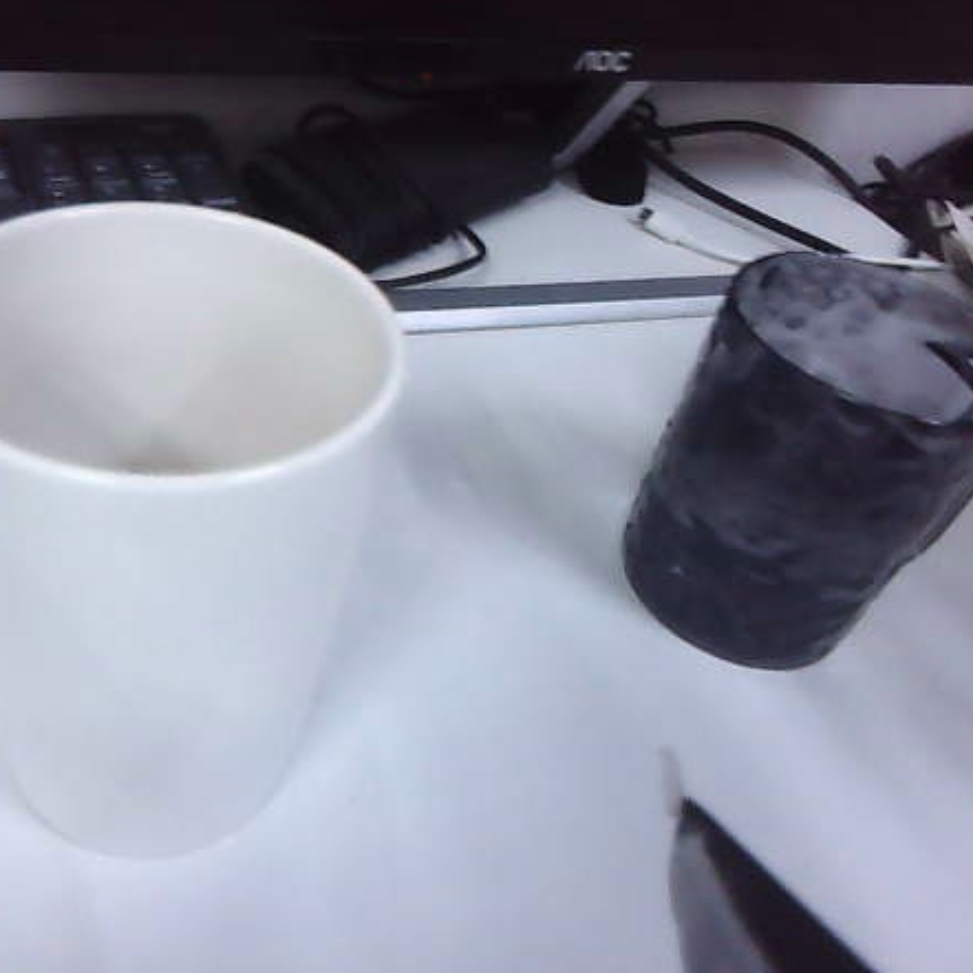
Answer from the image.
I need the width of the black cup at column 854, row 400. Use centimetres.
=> Measured across, the black cup at column 854, row 400 comes to 7.2 cm.
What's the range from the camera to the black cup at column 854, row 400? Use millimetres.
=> The black cup at column 854, row 400 appears at a camera distance of 227 mm.
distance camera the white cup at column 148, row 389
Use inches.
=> In camera coordinates, the white cup at column 148, row 389 has a depth of 7.9 in.
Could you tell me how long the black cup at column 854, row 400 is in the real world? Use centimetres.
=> The span of the black cup at column 854, row 400 along its longest direction is 11.9 cm.
